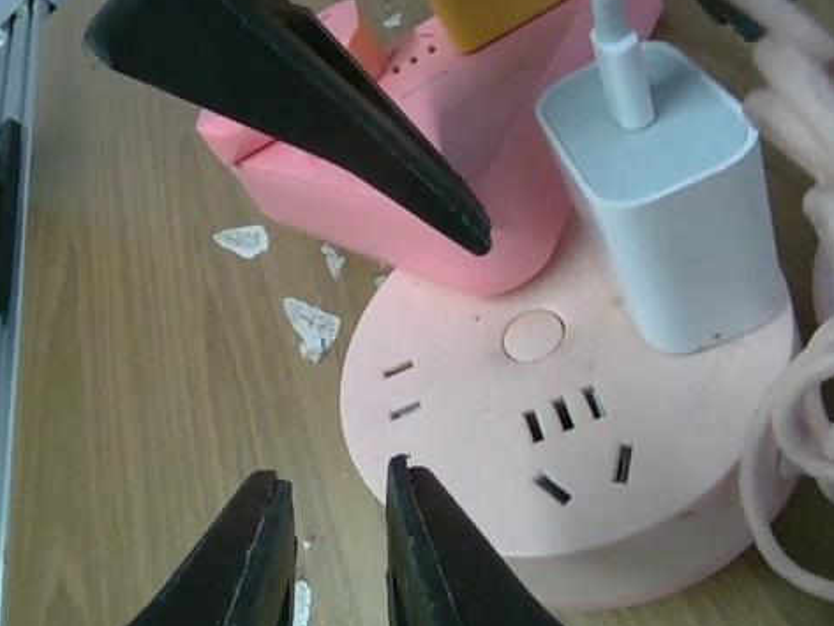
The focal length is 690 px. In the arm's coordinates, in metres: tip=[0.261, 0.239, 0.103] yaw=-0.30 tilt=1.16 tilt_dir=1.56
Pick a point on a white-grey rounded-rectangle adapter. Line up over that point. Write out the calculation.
White-grey rounded-rectangle adapter: pixel (670, 193)
Where the gripper would land: (564, 605)
Gap right in the image ≈ 0.053 m
Gap up in the image ≈ 0.043 m
Image right, in the arm's axes = (cos(yaw), sin(yaw)) = (cos(-0.30), sin(-0.30)) = (0.955, -0.296)
Image up, in the arm's axes = (-sin(yaw), cos(yaw)) = (0.296, 0.955)
Move = gap right × image right + gap up × image up = 0.053 × (0.955, -0.296) + 0.043 × (0.296, 0.955) = (0.063, 0.025) m
Goal = tip + move = (0.261, 0.239) + (0.063, 0.025) = (0.324, 0.264) m
Distance to move = √(0.063² + 0.025²) = 0.068 m
Already lined up (within 0.02 m)? 0.068 ≥ 0.02, so no
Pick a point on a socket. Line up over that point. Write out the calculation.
Socket: pixel (588, 445)
Where the gripper would land: (564, 605)
Gap right in the image ≈ 0.023 m
Gap up in the image ≈ 0.020 m
Image right, in the arm's axes = (cos(yaw), sin(yaw)) = (cos(-0.30), sin(-0.30)) = (0.955, -0.296)
Image up, in the arm's axes = (-sin(yaw), cos(yaw)) = (0.296, 0.955)
Move = gap right × image right + gap up × image up = 0.023 × (0.955, -0.296) + 0.020 × (0.296, 0.955) = (0.028, 0.012) m
Goal = tip + move = (0.261, 0.239) + (0.028, 0.012) = (0.289, 0.251) m
Distance to move = √(0.028² + 0.012²) = 0.030 m
Already lined up (within 0.02 m)? 0.030 ≥ 0.02, so no
